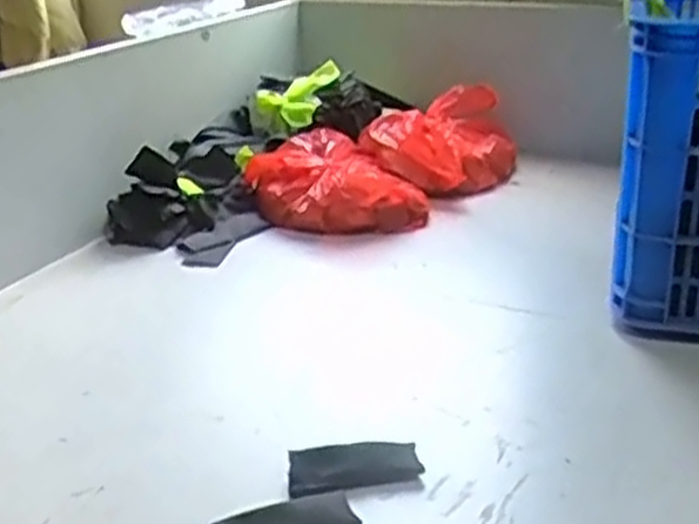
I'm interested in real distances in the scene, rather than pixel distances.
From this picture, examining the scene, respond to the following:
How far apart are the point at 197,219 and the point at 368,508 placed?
609mm

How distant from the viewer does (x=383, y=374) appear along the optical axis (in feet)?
2.816

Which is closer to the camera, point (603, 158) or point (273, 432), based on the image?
point (273, 432)

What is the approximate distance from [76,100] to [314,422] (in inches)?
21.98

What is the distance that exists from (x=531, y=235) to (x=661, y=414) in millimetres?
379

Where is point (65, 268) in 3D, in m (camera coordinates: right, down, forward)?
(-0.352, 0.008, 1.120)

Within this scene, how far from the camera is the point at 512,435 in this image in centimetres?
76.2

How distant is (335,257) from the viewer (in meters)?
1.096

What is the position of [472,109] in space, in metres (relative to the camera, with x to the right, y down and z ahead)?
(0.190, -0.234, 1.360)

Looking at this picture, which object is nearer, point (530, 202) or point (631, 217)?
point (631, 217)

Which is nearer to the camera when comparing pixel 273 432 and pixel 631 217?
pixel 273 432

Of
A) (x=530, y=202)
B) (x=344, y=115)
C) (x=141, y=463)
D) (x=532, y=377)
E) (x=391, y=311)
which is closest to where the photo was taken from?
(x=141, y=463)

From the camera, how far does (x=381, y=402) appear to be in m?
0.819

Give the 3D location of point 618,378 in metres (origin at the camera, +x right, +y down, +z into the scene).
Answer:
(0.254, 0.110, 0.829)

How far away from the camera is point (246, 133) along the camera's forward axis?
141.8 cm

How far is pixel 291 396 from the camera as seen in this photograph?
82.3cm

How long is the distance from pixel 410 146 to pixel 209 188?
0.294 m

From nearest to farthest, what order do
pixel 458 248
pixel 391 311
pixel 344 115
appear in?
pixel 391 311
pixel 458 248
pixel 344 115

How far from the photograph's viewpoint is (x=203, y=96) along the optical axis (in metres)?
1.369

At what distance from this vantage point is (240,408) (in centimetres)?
81.9

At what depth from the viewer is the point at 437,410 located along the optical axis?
78.9 cm

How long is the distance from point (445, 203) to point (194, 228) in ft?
1.128

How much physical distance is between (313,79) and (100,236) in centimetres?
43.7
